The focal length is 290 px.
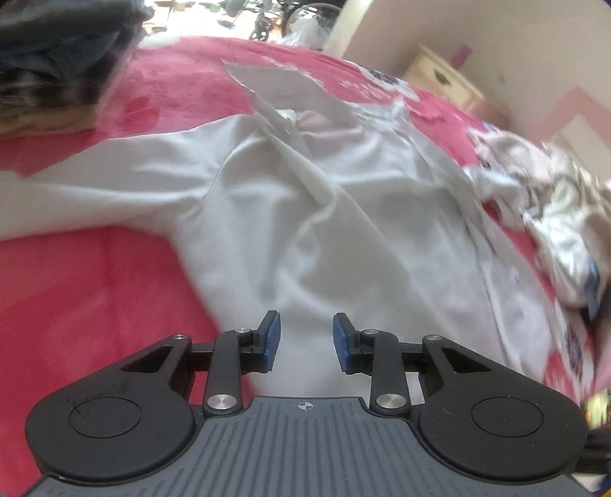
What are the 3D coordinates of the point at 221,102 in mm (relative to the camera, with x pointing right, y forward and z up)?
(-108, 307, 188)

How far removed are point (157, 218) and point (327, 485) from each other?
0.659ft

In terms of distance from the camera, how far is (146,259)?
7.21 inches

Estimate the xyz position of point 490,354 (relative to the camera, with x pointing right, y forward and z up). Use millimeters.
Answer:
(187, 236, -104)

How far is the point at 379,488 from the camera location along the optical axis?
37 millimetres

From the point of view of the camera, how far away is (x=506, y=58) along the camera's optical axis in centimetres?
109.9

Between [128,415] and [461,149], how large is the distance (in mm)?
658

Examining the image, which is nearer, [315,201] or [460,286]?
[315,201]

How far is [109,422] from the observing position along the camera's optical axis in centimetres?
4.6

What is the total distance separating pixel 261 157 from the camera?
0.234m

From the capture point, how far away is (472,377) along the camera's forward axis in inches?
2.58

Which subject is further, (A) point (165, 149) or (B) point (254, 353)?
(A) point (165, 149)

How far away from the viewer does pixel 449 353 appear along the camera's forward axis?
0.085 m

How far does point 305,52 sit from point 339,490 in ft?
2.133

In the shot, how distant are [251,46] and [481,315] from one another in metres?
0.568

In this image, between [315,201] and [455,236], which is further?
[455,236]

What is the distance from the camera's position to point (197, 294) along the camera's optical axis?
178 mm

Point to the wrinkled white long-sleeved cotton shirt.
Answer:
(343, 213)
